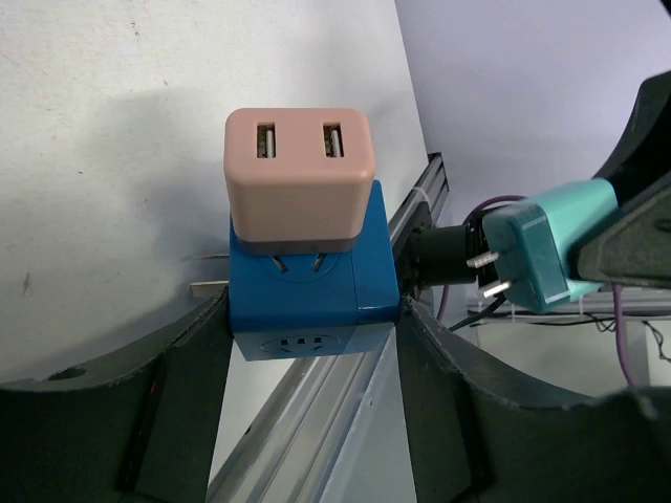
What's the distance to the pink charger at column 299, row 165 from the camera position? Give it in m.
0.106 m.

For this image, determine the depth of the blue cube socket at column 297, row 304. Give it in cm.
13.5 cm.

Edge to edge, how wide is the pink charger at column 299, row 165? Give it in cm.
3.8 cm.

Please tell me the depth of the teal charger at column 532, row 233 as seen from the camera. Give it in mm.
149 mm.

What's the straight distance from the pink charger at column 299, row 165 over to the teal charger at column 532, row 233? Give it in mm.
93 mm.

